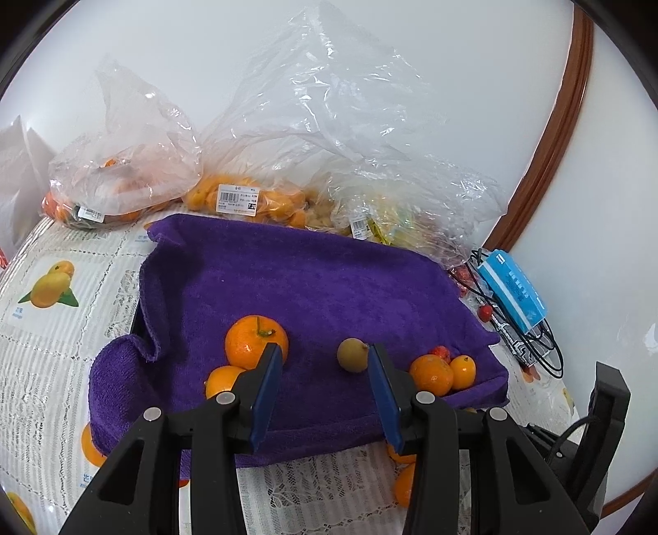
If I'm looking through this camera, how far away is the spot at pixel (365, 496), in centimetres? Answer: 12.8 cm, roughly.
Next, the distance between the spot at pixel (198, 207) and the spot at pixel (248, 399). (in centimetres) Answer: Looks like 28.8 cm.
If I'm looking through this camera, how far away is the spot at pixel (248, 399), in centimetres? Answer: Approximately 7.6 cm.
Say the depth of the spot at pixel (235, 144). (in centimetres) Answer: It's roughly 18.2 cm from the lens.
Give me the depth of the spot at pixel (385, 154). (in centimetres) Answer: I'd estimate 24.8 cm.
